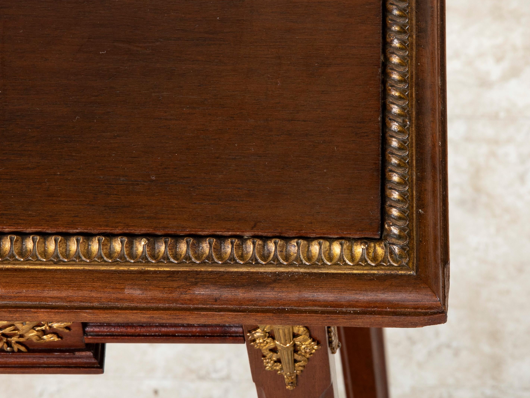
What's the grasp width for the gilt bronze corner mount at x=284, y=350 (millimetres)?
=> 36 mm wide.
